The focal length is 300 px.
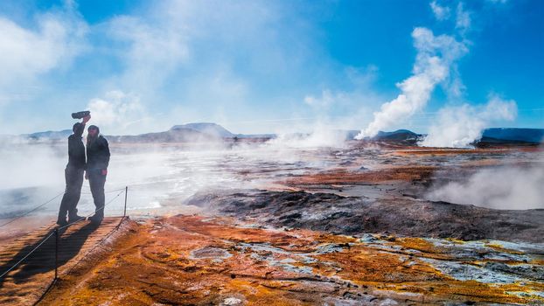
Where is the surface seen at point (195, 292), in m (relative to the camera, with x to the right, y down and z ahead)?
(-0.95, 1.74, 3.79)

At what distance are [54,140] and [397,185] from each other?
84889 millimetres

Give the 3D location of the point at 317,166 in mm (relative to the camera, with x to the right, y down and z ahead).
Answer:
(3679, 1107, 24891)

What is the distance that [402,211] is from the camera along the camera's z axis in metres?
8.01

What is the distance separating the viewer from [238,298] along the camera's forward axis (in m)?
3.65

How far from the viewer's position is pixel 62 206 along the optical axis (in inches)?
245

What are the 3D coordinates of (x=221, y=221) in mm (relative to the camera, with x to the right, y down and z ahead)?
(-1386, 1892, 8398)

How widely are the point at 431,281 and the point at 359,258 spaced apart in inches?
49.7

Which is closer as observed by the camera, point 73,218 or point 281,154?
point 73,218

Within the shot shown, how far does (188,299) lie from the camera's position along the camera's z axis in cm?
361

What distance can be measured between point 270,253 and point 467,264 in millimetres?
3187

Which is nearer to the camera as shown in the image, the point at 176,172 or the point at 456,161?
the point at 176,172

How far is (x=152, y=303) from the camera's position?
11.4 feet

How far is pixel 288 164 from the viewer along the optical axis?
26594 millimetres

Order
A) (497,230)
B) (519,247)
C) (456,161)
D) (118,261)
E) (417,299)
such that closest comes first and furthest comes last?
(417,299)
(118,261)
(519,247)
(497,230)
(456,161)

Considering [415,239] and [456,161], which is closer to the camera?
[415,239]

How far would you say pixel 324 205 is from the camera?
9.05m

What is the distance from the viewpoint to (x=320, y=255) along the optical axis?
5.38 metres

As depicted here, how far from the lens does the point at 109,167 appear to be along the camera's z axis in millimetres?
24828

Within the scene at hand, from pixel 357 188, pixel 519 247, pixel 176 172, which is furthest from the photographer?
pixel 176 172

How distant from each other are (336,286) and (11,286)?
12.8 ft

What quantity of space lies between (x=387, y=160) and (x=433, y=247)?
25.5 meters

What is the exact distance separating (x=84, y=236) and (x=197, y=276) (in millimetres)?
2643
